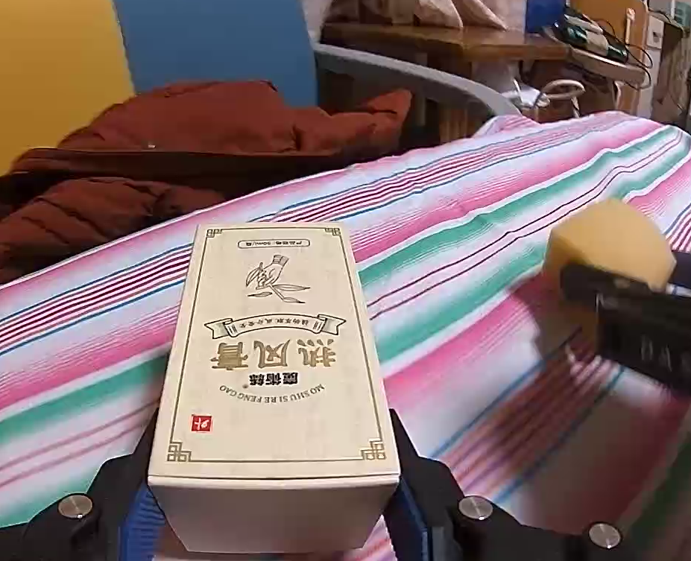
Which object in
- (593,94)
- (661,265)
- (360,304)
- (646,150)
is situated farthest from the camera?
(593,94)

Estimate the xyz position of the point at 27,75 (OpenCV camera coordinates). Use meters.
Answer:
(-0.488, -0.338, 0.546)

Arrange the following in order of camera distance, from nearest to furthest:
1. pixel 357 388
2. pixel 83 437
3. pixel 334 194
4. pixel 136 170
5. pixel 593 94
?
pixel 357 388
pixel 83 437
pixel 334 194
pixel 136 170
pixel 593 94

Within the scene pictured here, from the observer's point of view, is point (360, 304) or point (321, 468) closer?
point (321, 468)

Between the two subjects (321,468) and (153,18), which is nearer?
(321,468)

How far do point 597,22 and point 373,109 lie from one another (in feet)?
5.933

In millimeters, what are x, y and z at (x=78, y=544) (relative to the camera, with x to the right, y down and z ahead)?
(-44, 46, 59)

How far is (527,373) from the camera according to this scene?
184 mm

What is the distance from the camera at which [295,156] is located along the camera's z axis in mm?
364

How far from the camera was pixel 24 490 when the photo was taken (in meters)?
0.123

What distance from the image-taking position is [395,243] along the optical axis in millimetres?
257

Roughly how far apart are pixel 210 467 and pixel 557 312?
19.0cm

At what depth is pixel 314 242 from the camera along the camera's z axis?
13.9 cm

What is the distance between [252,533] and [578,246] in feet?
0.584

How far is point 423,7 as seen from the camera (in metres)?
0.948

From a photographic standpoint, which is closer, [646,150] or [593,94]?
[646,150]

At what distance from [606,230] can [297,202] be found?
0.612ft

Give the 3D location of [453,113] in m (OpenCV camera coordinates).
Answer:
(0.171, -0.253, 0.656)

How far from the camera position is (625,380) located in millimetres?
180

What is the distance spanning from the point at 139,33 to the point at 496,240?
688mm

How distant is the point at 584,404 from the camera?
170 mm

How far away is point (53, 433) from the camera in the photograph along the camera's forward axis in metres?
0.145

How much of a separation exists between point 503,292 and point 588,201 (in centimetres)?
15.7
